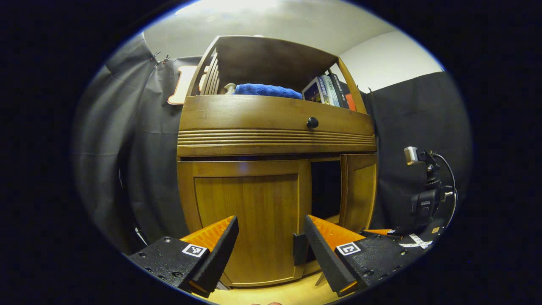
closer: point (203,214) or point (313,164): point (203,214)
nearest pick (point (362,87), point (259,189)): point (259,189)
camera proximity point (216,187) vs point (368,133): point (216,187)
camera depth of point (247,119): 10.1 inches
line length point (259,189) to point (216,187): 3.3 inches
